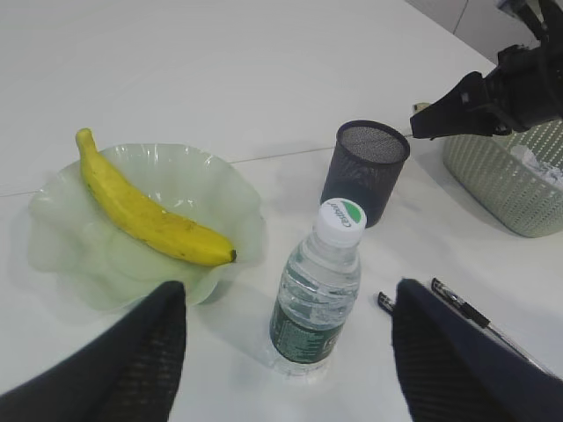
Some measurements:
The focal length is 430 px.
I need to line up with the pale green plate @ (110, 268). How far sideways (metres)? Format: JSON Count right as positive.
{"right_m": -0.174}
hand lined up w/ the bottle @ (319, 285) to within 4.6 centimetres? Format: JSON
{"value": false}
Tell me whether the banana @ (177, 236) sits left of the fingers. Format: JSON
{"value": true}
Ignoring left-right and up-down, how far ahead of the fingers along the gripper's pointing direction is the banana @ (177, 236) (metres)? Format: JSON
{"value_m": 0.278}
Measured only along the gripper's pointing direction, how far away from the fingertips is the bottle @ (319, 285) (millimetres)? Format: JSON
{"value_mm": 157}
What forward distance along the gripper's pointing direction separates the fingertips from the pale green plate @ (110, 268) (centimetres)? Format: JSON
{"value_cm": 27.2}
